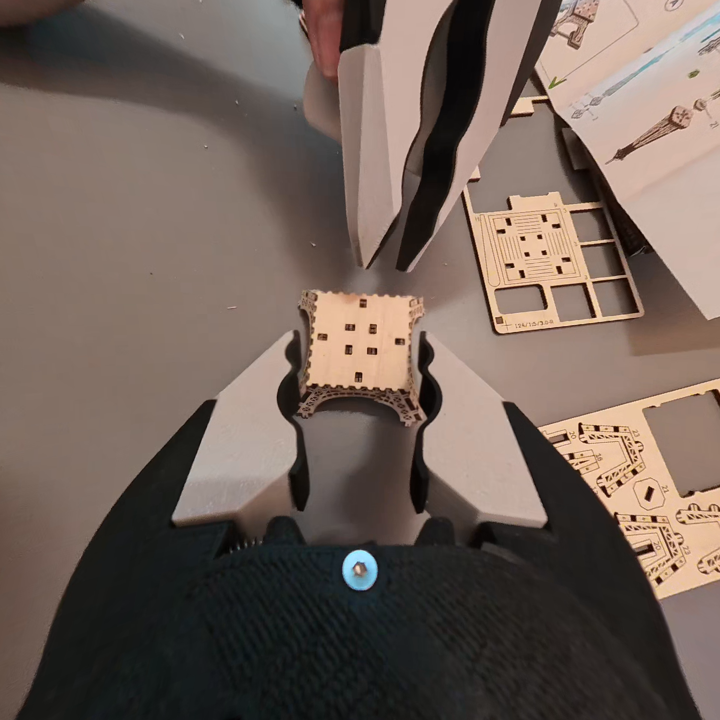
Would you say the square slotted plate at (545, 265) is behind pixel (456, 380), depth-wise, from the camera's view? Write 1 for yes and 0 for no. 1
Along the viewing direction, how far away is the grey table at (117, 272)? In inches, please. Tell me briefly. Looking through the camera, the grey table at (117, 272) is about 7.0 inches away.
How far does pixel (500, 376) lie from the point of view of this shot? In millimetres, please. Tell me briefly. Relative to the camera, pixel (500, 376) sits at a depth of 172 millimetres.
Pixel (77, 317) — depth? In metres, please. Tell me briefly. Pixel (77, 317) lies at roughly 0.171 metres from the camera.
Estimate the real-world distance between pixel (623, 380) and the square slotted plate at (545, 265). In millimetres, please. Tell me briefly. The real-world distance between pixel (623, 380) and the square slotted plate at (545, 265) is approximately 80 millimetres.
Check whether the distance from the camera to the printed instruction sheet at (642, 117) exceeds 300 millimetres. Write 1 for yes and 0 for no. 0
